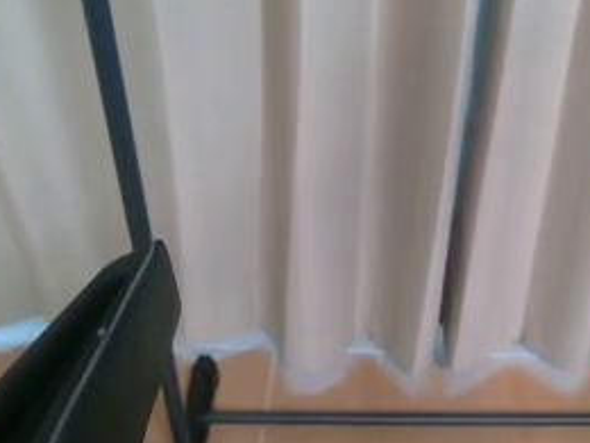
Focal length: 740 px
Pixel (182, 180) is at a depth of 105.5 cm.
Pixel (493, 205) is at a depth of 99.9 cm.
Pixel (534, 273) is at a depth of 113.1 cm.
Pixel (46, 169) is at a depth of 108.5 cm.
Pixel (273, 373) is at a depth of 124.9 cm.
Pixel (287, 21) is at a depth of 88.5 cm.
